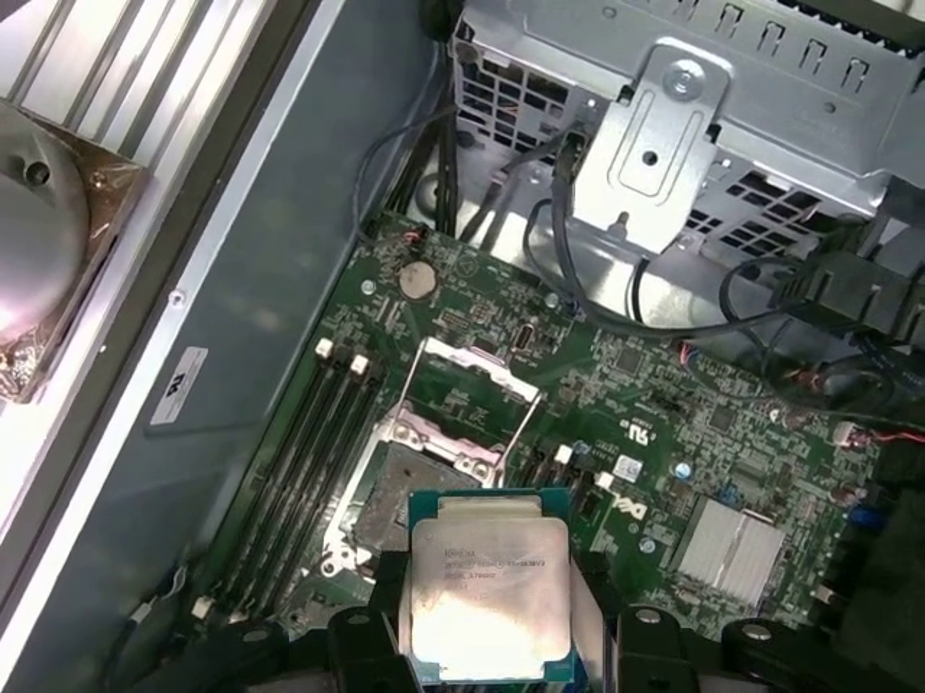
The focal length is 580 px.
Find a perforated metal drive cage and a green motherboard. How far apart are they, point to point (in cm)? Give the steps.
Perforated metal drive cage: at (795, 107), depth ≈ 23.6 cm
Green motherboard: at (675, 469), depth ≈ 29.9 cm
Gap in the image plane ≈ 16.5 cm
Depth gap = 29.9 - 23.6 = 6.3 cm
Distance = √(gap in the image plane² + depth gap²) = √(16.5² + 6.3²) = 17.7 cm
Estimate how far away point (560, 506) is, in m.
0.166
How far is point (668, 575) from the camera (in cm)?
30.1
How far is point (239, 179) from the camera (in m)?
0.168
